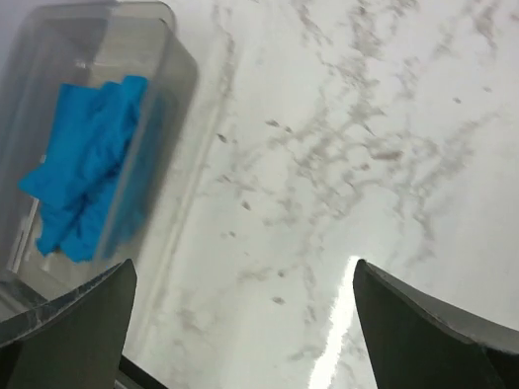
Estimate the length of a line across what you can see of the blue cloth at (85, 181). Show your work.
Physical size ≈ 23.8 cm
Endpoints: (70, 257), (106, 83)
Size in the image = √((106 − 70)² + (257 − 83)²) = 178 px
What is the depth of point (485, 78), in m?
0.316
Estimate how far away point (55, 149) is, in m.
0.521
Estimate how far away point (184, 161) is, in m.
0.463
